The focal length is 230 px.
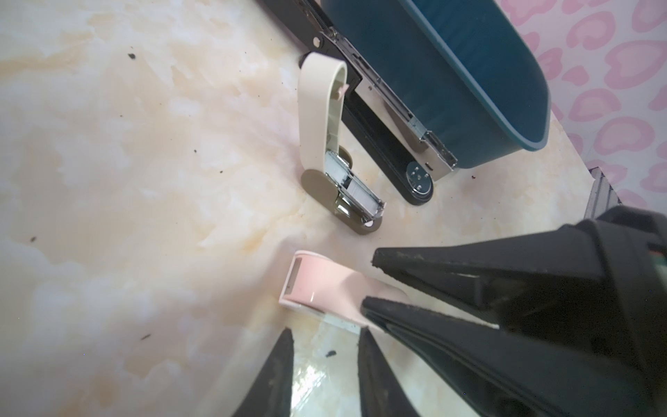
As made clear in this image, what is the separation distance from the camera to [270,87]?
6.68 inches

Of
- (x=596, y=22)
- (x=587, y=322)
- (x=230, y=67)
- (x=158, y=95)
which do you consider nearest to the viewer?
(x=587, y=322)

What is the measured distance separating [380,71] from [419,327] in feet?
0.644

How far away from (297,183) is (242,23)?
0.123m

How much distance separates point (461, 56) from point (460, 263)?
294mm

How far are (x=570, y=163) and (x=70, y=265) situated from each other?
0.632 meters

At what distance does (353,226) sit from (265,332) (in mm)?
82

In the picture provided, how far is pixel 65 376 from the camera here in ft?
0.292

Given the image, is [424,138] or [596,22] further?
[596,22]

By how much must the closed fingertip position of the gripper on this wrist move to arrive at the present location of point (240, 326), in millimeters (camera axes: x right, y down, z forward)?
(-42, 6, 26)

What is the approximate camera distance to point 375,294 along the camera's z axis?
11.7 centimetres

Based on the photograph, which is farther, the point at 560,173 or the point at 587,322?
the point at 560,173

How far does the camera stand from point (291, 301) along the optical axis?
0.116 meters

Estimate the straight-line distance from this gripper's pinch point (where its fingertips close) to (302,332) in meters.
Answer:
0.043

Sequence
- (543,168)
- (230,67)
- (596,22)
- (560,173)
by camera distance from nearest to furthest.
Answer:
(230,67) < (543,168) < (560,173) < (596,22)

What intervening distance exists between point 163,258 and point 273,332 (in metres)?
0.066

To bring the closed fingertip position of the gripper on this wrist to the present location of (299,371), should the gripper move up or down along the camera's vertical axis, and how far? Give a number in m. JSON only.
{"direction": "down", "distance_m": 0.032}

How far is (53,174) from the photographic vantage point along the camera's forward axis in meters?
0.104

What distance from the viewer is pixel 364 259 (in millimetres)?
164

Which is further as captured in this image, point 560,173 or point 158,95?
point 560,173

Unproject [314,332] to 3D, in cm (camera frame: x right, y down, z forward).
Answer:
(-0.6, 6.8, 13.5)

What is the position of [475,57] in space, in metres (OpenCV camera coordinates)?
(0.182, -0.169, 0.280)

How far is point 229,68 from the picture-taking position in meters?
0.159

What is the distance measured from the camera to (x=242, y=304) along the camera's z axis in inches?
4.83

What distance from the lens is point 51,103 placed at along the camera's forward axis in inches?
4.35

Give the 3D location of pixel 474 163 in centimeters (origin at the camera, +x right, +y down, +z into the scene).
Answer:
(14.2, -3.9, 22.1)

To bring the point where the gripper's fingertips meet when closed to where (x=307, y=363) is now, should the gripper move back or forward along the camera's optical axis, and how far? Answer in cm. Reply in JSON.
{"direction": "forward", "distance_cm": 3.5}
